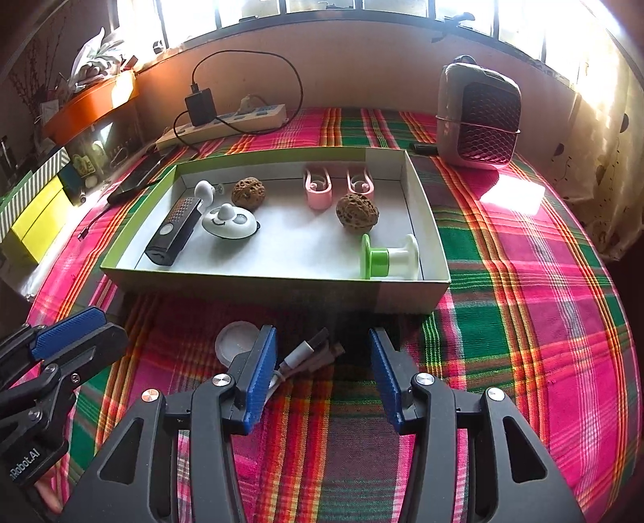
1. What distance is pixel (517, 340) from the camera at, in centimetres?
11.9 cm
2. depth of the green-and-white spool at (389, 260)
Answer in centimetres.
13.4 cm
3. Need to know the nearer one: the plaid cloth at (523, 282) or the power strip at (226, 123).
The plaid cloth
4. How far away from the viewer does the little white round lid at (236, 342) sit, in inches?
4.7 in
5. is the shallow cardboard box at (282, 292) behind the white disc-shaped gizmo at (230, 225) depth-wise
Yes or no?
No
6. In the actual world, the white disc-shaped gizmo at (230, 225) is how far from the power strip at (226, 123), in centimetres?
28.3 cm
